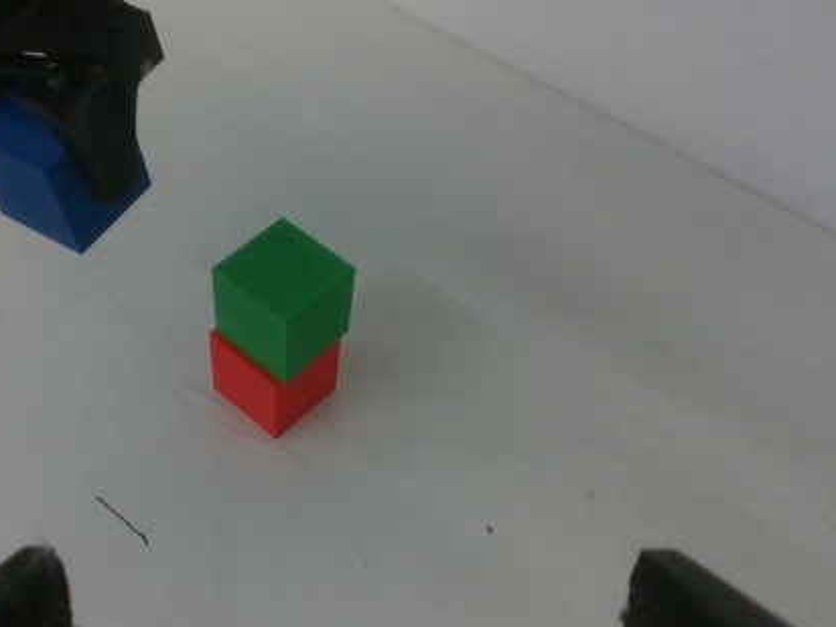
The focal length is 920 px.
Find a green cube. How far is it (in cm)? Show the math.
Location: (283, 283)
Opposite edges: (240, 348), (324, 246)
Span in the image = sqrt((324 - 240)^2 + (348 - 246)^2) = 132 px
Actual span: about 6.7 cm
Distance from the camera = focal length * actual span / span in the image = 920 * 6.7 / 132 = 46.7 cm
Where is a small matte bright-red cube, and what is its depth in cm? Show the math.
Location: (272, 402)
Opposite edges: (214, 381), (331, 390)
Span in the image = sqrt((331 - 214)^2 + (390 - 381)^2) = 117 px
Actual span: about 6.5 cm
Distance from the camera = focal length * actual span / span in the image = 920 * 6.5 / 117 = 51.1 cm
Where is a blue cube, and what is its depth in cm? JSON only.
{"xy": [33, 179], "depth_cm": 35.1}
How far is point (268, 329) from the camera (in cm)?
43.8
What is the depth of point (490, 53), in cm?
71.2
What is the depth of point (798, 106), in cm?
58.5
